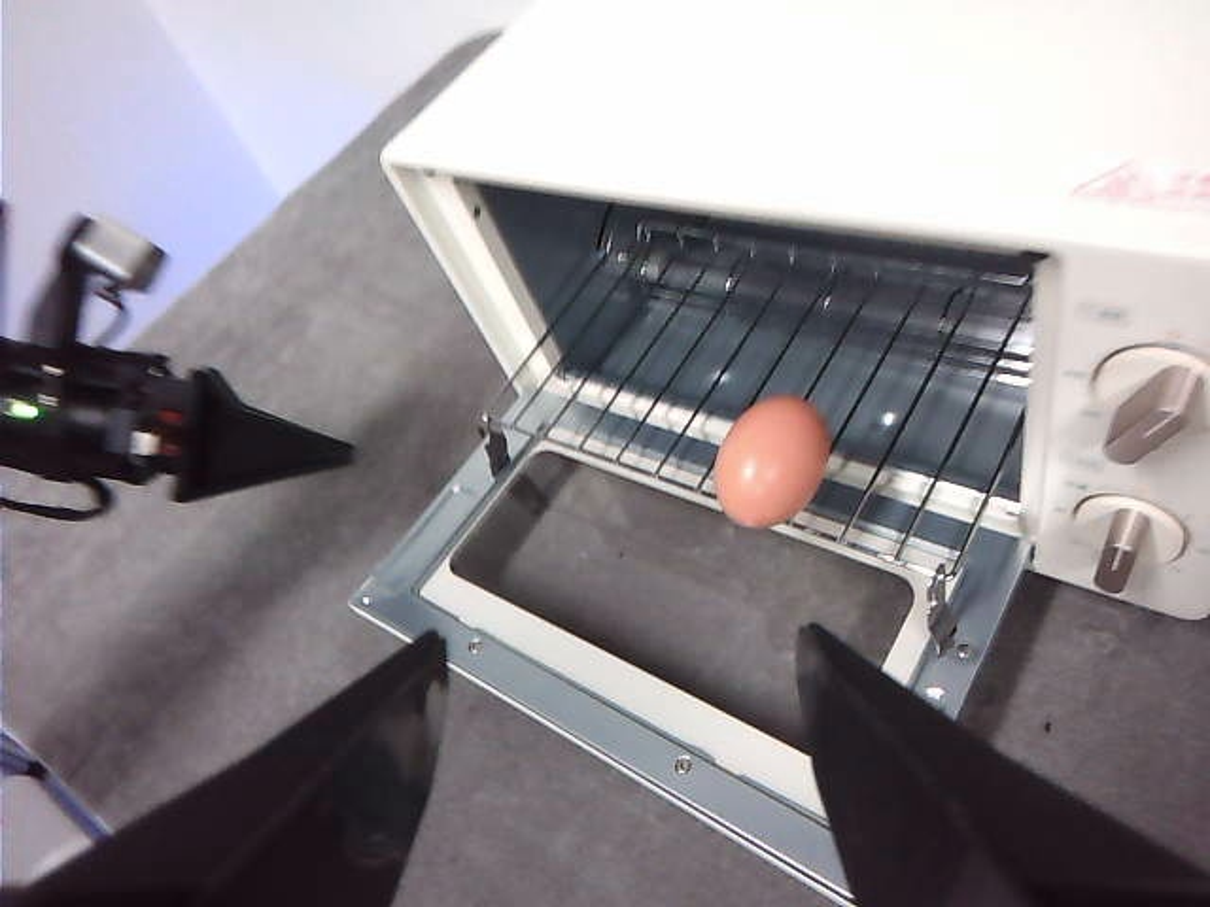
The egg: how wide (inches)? About 1.7 inches
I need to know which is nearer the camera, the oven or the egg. The oven
